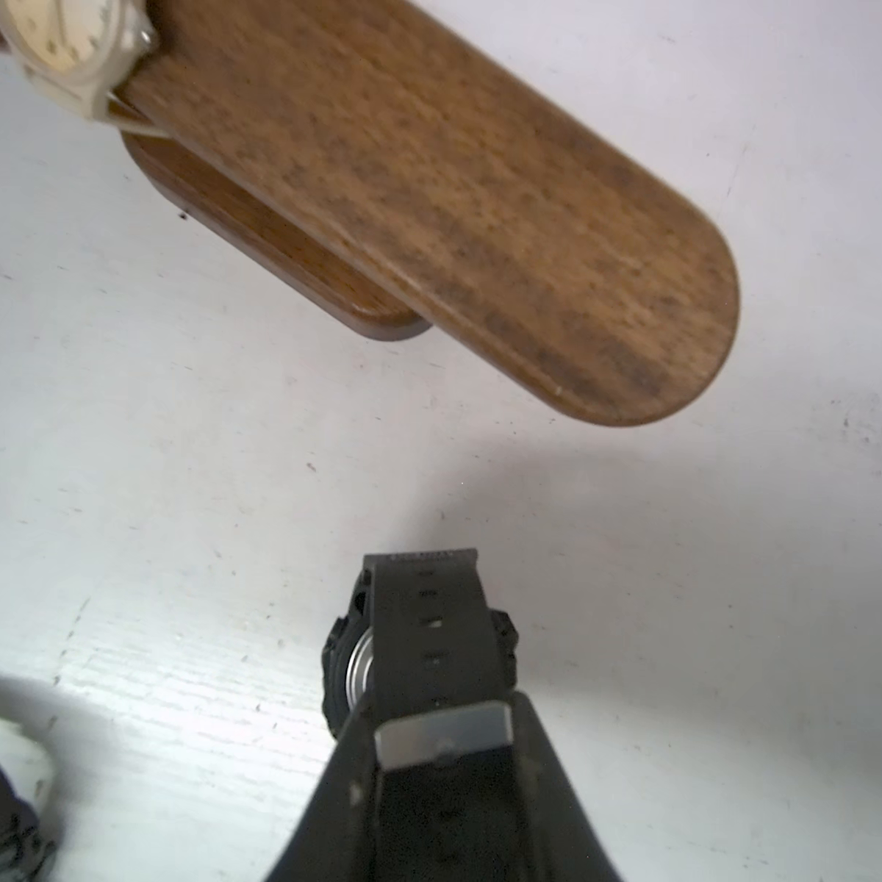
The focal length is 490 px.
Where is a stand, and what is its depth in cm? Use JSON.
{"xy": [454, 228], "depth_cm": 11.1}
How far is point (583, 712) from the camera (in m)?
0.18
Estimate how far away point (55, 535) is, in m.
0.17
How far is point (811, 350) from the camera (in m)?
0.20
